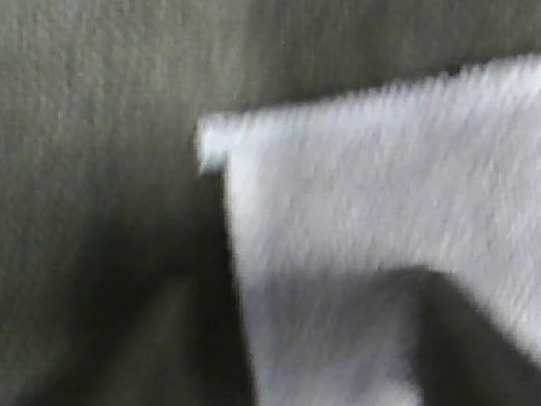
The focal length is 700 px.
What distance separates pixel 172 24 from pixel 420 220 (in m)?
0.053

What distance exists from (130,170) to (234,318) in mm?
31

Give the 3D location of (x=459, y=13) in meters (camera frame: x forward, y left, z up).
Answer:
(0.114, -0.031, 0.031)

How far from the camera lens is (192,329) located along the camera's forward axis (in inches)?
4.58

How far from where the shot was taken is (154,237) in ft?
0.399

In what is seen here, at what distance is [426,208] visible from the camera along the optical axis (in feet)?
0.395

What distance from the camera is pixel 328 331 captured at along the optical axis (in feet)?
0.409

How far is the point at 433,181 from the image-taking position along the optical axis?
0.392ft

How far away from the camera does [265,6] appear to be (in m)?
0.114

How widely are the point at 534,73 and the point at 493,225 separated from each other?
0.027 metres

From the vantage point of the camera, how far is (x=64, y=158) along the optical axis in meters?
0.119

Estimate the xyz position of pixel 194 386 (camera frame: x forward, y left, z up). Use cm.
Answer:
(12.7, 1.3, -3.2)

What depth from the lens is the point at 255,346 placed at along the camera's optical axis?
12.5cm

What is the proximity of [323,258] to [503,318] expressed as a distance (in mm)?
33

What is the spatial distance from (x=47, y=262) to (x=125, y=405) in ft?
0.160

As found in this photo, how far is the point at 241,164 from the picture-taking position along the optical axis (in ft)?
0.391

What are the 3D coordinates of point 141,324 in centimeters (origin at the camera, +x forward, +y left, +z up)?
(9.9, 1.8, -1.6)

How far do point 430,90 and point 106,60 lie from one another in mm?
54
